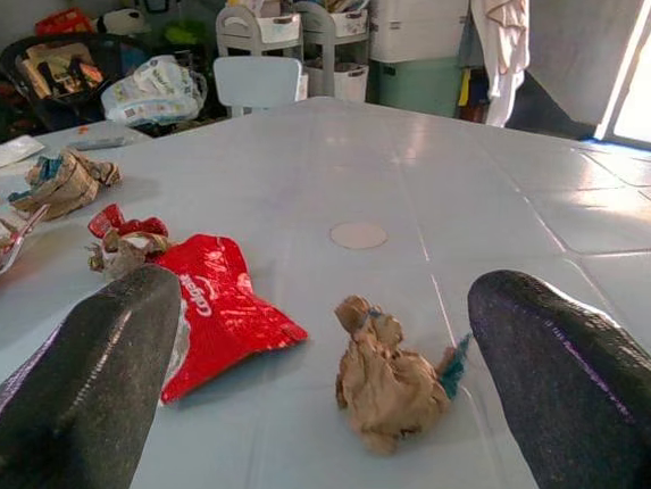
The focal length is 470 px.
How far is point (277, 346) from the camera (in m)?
0.27
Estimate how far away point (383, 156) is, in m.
0.56
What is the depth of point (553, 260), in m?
0.35
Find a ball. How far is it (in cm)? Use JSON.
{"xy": [389, 376], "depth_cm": 20.9}
